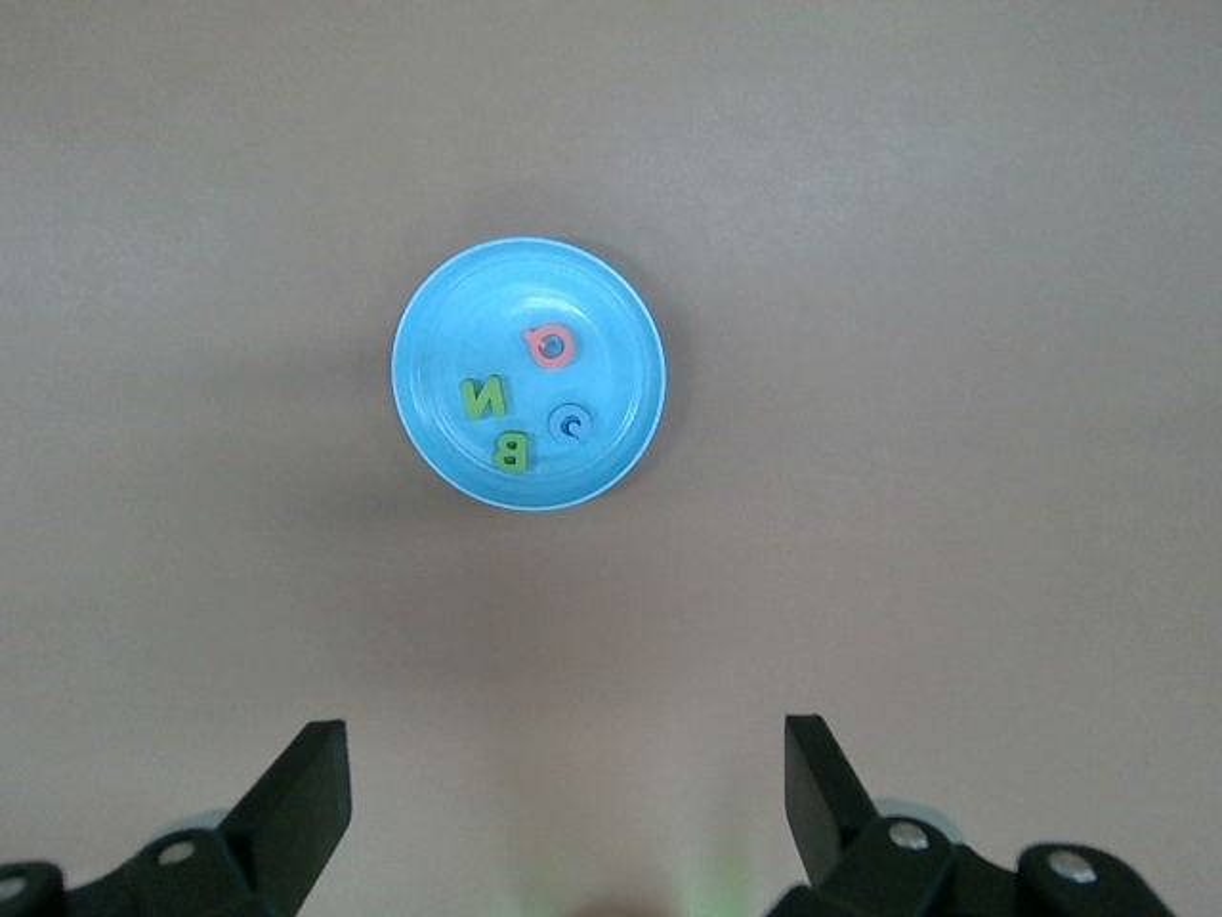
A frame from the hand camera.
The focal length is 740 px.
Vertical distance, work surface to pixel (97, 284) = 0 cm
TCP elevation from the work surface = 41 cm
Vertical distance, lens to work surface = 55 cm
